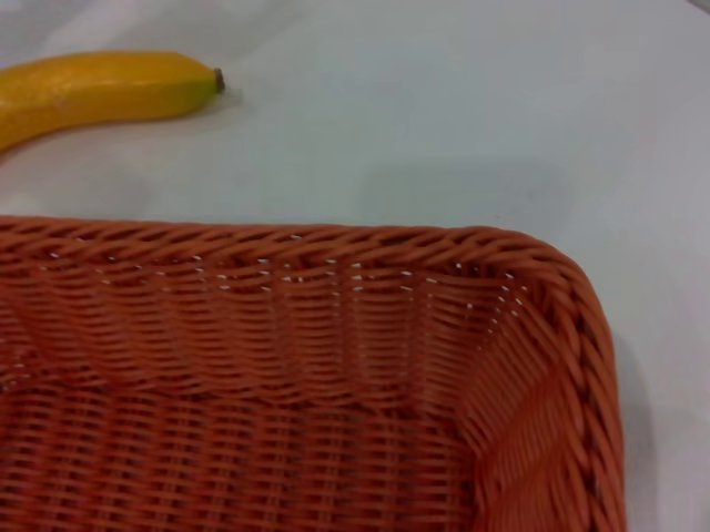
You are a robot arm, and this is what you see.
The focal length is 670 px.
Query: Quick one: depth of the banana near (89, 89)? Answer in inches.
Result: ~14.3 in
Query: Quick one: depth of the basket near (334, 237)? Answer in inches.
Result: ~9.0 in
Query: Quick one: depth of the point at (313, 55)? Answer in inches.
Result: ~16.1 in
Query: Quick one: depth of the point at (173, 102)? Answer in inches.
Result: ~14.6 in
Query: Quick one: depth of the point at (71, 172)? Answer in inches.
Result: ~15.0 in
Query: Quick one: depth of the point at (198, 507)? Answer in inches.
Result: ~10.8 in
